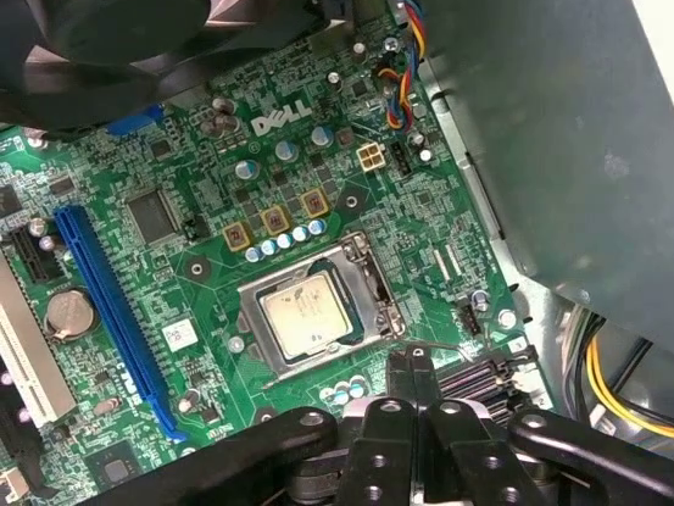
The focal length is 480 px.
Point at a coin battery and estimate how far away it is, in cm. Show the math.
Pixel: (67, 313)
Endpoints: (46, 326), (91, 304)
Span in the image = √((91 − 46)² + (326 − 304)²) = 50 px
True span ≈ 2.2 cm
Distance = focal length × true span ÷ span in the image = 480 × 2.2 ÷ 50 = 21.1 cm
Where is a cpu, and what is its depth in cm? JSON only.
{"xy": [307, 317], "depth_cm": 21.2}
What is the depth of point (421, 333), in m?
0.22
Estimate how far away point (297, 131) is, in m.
0.21
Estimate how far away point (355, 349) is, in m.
0.21
